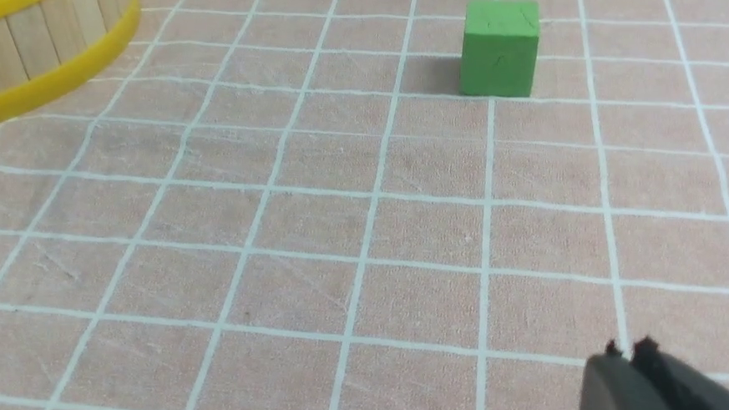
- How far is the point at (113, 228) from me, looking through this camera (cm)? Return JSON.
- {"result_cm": 32.8}
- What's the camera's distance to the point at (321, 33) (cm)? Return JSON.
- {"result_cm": 44.6}
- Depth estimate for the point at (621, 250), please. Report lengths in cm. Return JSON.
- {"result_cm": 31.0}
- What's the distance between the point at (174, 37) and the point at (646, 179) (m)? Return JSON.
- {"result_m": 0.275}
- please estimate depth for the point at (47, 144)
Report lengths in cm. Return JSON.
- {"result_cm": 37.5}
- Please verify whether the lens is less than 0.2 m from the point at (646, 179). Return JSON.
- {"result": false}
